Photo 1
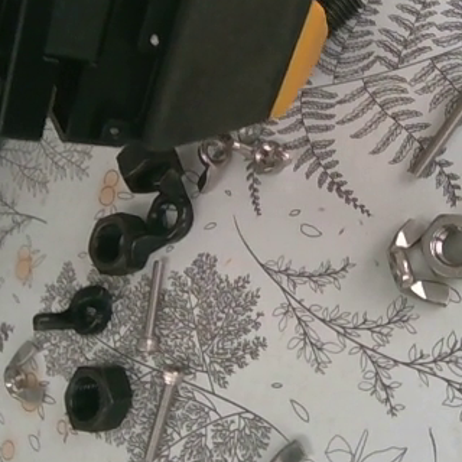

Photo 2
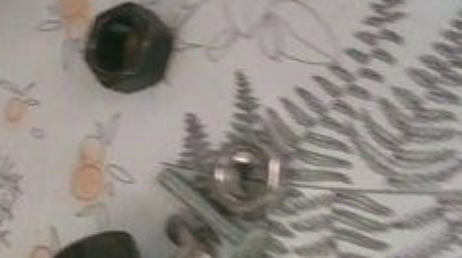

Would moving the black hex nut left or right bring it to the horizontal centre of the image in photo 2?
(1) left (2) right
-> 2
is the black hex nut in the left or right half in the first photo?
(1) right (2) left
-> 2
